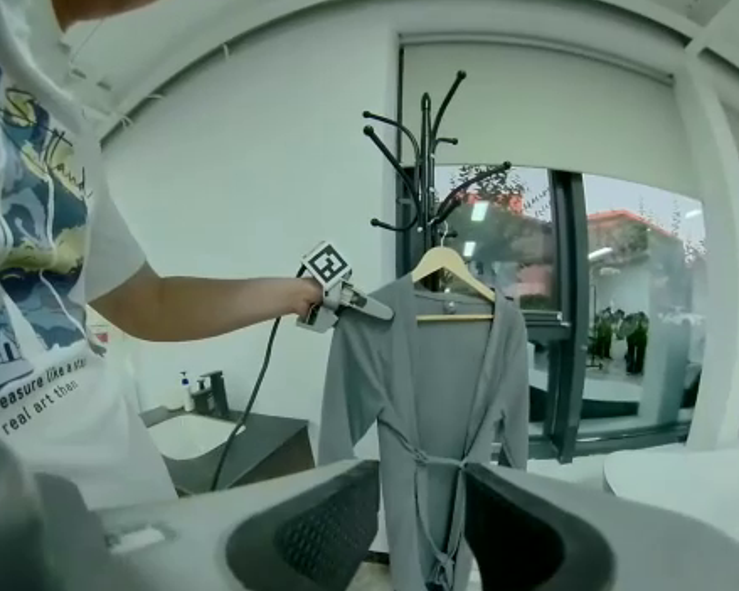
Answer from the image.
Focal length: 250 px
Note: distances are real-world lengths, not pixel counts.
distance from the spot at pixel 657,357 to the spot at pixel 223,236 is roughly 220 centimeters
The camera is separated from the spot at pixel 411,484 by 46 centimeters.
In this image, the depth of the spot at pixel 519,282 is roughly 95 centimeters.
Between the spot at pixel 536,409 and the spot at pixel 571,204, the one that comes first in depth is the spot at pixel 571,204.
In camera coordinates, the spot at pixel 223,236 has a depth of 102 centimeters.
The distance from the camera to the spot at pixel 657,317 is 80 centimeters.
